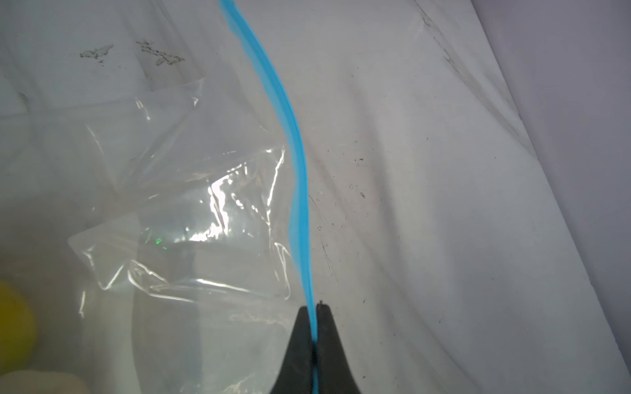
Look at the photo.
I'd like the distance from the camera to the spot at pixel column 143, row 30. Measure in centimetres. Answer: 22.6
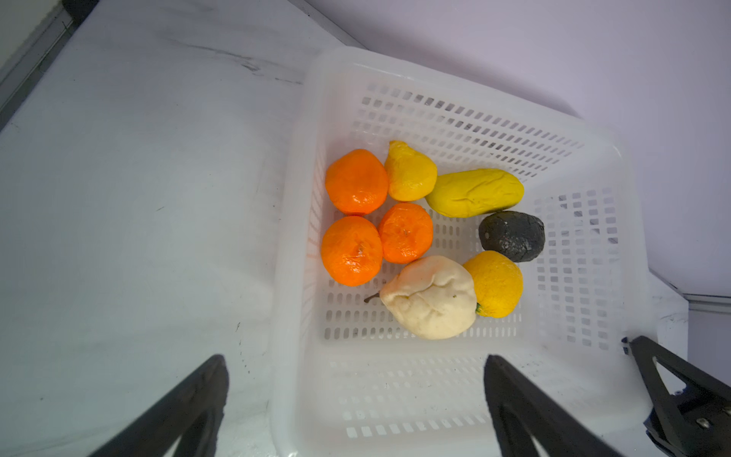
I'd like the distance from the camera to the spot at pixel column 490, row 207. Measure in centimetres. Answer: 27.7
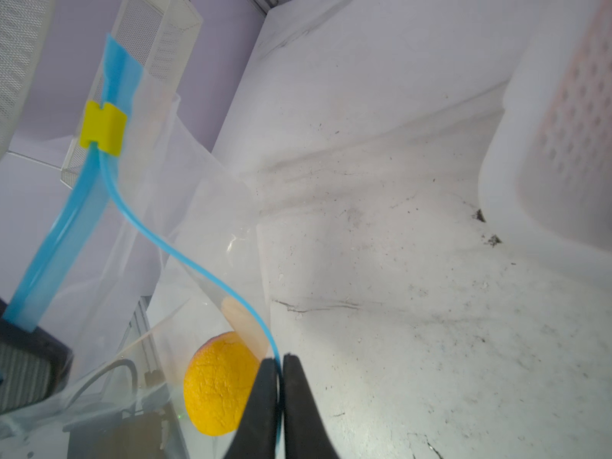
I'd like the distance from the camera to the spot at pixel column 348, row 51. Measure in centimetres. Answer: 35.7
